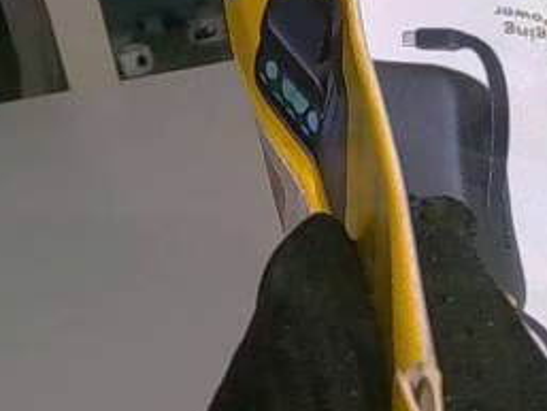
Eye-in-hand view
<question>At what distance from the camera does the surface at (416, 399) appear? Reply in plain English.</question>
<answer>The camera is separated from the surface at (416, 399) by 6.4 cm.</answer>
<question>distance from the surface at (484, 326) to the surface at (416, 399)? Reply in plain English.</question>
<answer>The actual distance between the surface at (484, 326) and the surface at (416, 399) is close to 0.9 cm.</answer>
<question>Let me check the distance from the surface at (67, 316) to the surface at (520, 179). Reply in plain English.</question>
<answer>The distance separating the surface at (67, 316) and the surface at (520, 179) is roughly 26.3 cm.</answer>
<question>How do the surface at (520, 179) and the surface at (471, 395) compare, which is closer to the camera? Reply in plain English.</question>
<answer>From the camera's viewpoint, the closer of the surface at (520, 179) and the surface at (471, 395) is the surface at (471, 395).</answer>
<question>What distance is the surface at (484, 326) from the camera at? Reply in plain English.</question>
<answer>The surface at (484, 326) has a depth from the camera of 6.8 cm.</answer>
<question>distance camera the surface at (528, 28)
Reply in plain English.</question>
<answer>Relative to the camera, the surface at (528, 28) sits at a depth of 15.5 cm.</answer>
